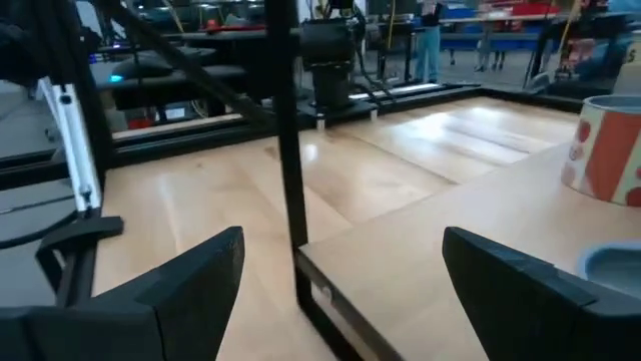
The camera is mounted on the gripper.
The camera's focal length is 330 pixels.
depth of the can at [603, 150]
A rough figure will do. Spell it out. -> eight inches
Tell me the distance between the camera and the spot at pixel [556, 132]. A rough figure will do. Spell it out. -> eighteen inches
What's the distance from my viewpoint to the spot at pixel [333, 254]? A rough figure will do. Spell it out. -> seven inches
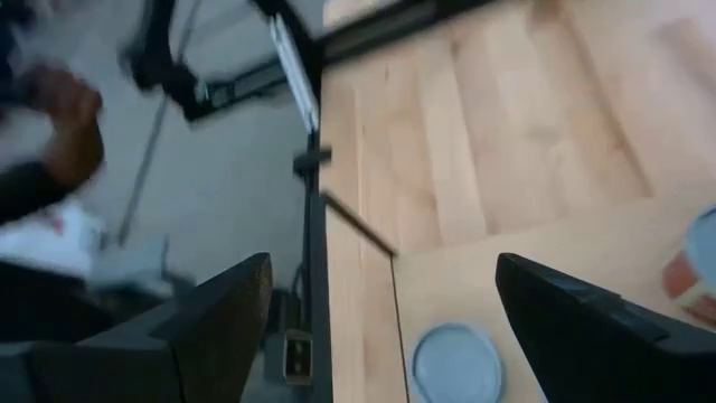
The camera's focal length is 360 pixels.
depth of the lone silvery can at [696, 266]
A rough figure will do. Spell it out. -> eight inches
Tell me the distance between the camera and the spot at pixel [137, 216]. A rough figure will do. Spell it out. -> eighty-two inches
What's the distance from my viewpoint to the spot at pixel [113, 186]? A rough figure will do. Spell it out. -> ninety-two inches
